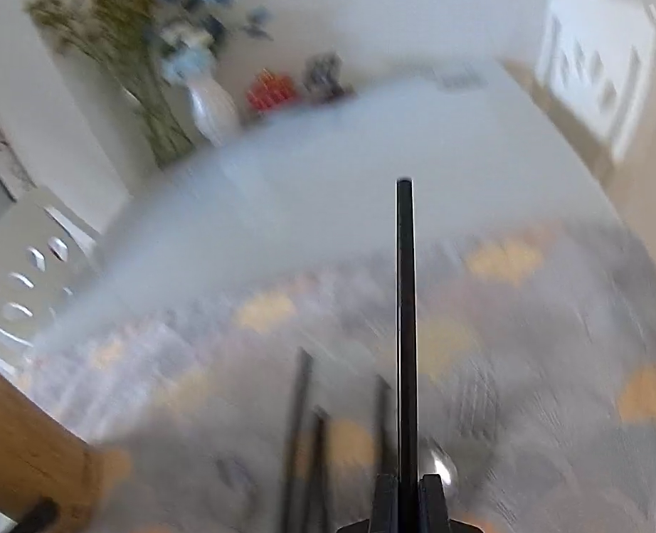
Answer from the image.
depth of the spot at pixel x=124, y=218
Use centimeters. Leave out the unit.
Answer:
78.9
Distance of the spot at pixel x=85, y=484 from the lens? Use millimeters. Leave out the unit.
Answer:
276
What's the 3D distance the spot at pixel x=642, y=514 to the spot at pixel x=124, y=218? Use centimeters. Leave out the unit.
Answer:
87.2
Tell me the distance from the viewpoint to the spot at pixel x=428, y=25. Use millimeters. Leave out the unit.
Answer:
805
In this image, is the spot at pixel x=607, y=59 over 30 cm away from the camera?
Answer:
Yes.
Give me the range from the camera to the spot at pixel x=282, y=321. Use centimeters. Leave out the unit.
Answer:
34.3
